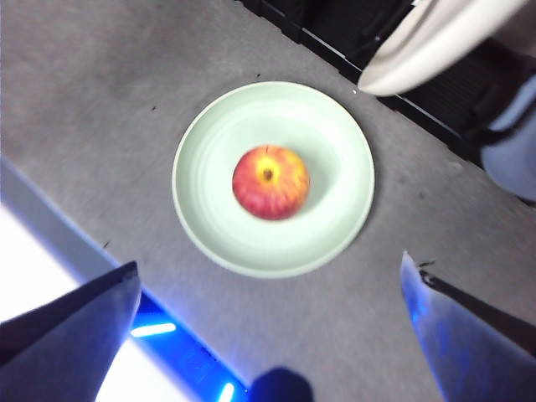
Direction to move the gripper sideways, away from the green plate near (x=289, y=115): left.
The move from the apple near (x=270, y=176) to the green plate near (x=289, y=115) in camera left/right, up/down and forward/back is 0.019m right, 0.069m up and 0.075m forward.
